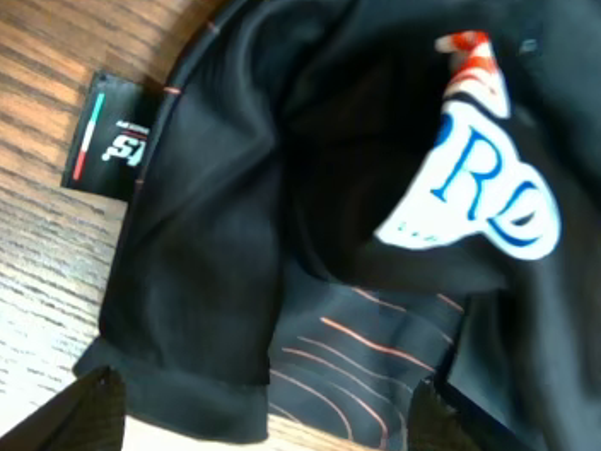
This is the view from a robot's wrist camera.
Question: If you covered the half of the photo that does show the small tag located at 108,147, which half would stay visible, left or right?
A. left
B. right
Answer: B. right

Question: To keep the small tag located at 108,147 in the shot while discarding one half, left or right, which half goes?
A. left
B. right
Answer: B. right

